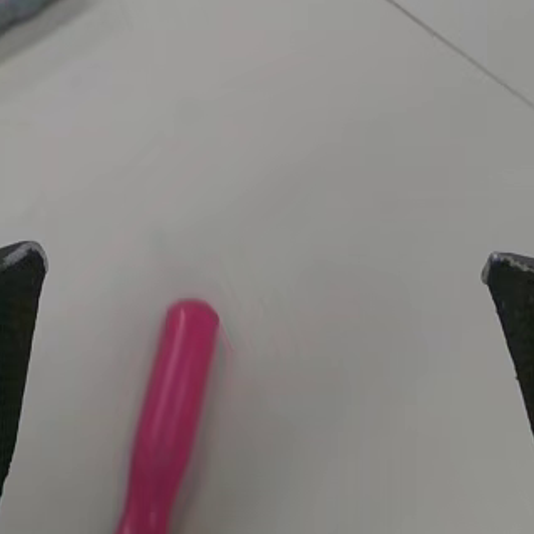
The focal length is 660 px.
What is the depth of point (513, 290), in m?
0.10
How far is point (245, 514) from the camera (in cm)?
22.1
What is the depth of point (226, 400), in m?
0.24
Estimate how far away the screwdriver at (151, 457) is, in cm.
20.8
